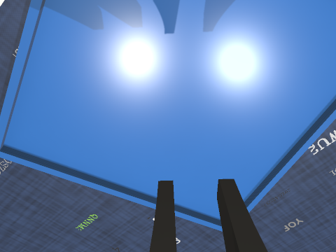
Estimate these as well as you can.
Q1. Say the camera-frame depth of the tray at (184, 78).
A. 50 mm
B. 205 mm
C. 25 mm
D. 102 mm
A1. B

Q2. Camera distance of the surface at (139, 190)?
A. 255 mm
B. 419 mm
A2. A

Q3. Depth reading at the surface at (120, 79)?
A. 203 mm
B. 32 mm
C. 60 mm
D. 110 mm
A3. A

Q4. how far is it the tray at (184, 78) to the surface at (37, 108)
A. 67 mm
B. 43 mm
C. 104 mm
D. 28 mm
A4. C

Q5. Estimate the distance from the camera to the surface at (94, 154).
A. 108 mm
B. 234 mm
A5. B

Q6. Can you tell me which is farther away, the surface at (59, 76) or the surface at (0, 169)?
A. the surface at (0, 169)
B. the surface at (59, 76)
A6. A

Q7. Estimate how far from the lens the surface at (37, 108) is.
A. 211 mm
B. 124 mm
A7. A

